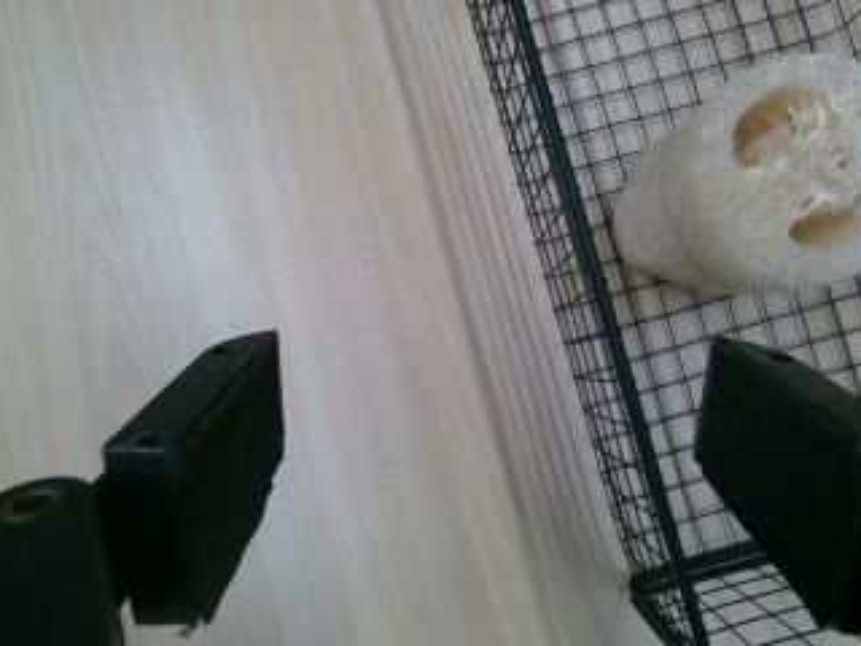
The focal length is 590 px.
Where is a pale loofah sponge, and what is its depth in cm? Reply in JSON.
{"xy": [776, 195], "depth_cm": 15.6}
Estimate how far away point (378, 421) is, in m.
0.230
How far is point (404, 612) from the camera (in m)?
0.224
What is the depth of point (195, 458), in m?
0.068
